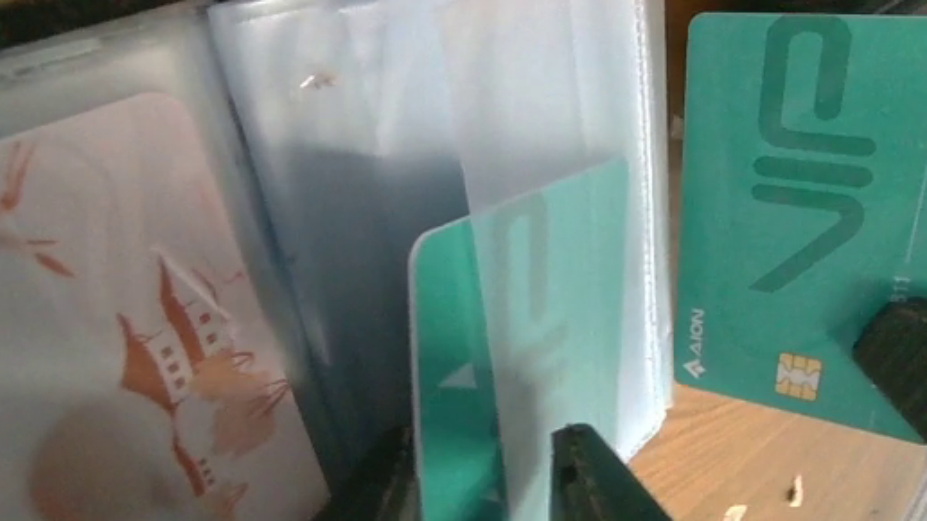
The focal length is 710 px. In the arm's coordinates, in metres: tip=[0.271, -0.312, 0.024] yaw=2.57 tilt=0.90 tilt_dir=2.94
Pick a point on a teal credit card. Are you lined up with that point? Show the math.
Teal credit card: at (848, 141)
Where the gripper would land if lowered vertically: (489, 472)
Gap right in the picture: about 0.070 m
Gap up in the picture: about 0.041 m
Picture right, in the arm's axes = (cos(yaw), sin(yaw)) = (cos(2.57), sin(2.57)) = (-0.841, 0.541)
Picture up, in the arm's axes = (-sin(yaw), cos(yaw)) = (-0.541, -0.841)
Move = gap right * picture right + gap up * picture up = 0.070 * (-0.841, 0.541) + 0.041 * (-0.541, -0.841) = (-0.081, 0.003) m
Goal = tip + move = (0.271, -0.312) + (-0.081, 0.003) = (0.190, -0.309) m
Distance to move = sqrt((-0.081)^2 + 0.003^2) = 0.081 m
Lined up (within 0.02 m)? 0.081 >= 0.02, so no
